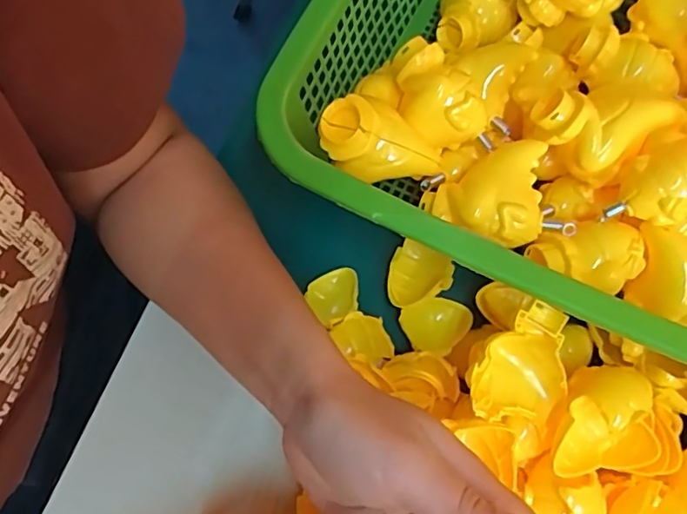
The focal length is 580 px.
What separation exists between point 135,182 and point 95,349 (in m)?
0.171

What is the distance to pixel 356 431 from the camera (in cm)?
22.6

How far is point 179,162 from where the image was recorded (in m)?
0.340

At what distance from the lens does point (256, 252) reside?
0.312 metres

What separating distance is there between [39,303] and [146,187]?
83mm

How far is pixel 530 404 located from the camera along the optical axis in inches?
12.33

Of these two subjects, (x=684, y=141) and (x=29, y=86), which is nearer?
(x=29, y=86)

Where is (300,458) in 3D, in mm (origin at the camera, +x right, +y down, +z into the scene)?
(-19, 90, 258)

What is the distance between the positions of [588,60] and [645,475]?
245 millimetres

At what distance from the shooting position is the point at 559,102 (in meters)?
0.315

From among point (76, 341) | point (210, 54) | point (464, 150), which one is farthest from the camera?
point (210, 54)

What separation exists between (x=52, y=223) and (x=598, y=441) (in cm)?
30.1

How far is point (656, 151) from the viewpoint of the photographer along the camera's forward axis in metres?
0.307

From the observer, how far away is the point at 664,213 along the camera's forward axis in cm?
30.2

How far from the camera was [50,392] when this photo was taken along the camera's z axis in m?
0.355

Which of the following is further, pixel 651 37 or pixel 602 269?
pixel 651 37

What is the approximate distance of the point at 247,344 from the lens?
284 millimetres

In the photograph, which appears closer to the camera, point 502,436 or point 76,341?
point 502,436

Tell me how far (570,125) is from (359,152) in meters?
0.114

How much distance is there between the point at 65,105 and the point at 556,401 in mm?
285

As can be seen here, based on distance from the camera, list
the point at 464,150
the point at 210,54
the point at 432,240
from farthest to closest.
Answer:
the point at 210,54
the point at 464,150
the point at 432,240

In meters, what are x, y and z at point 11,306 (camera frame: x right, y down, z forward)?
(-0.153, 0.023, 0.267)

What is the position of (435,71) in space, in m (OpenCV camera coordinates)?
(0.053, -0.106, 0.333)
